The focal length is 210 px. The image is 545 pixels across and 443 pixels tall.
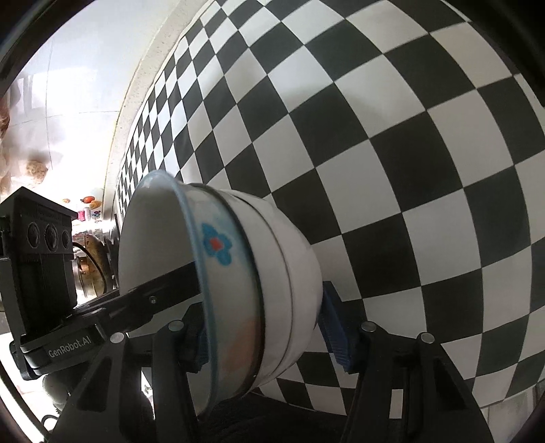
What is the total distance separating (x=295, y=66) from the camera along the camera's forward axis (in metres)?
0.11

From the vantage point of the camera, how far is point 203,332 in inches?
2.99

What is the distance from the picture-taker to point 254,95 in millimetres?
137

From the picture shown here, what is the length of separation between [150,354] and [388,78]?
0.17 meters

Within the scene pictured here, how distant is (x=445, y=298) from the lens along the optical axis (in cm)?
7.9

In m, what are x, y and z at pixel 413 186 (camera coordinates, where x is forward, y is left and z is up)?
(0.085, -0.071, 0.022)

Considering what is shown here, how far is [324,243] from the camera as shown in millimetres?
125

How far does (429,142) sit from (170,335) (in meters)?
0.14

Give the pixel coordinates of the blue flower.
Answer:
(216, 244)

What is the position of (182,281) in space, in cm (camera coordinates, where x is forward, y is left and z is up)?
(10.9, 5.0, -2.8)

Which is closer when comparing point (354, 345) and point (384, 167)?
point (354, 345)

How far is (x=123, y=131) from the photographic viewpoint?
36.3 cm

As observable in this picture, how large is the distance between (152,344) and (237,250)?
54 mm

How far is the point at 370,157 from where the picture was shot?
97 millimetres

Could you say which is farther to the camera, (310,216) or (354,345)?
(310,216)

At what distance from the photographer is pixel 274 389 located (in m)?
0.19

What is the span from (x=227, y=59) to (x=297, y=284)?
0.662 ft

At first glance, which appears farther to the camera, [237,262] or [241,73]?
[241,73]
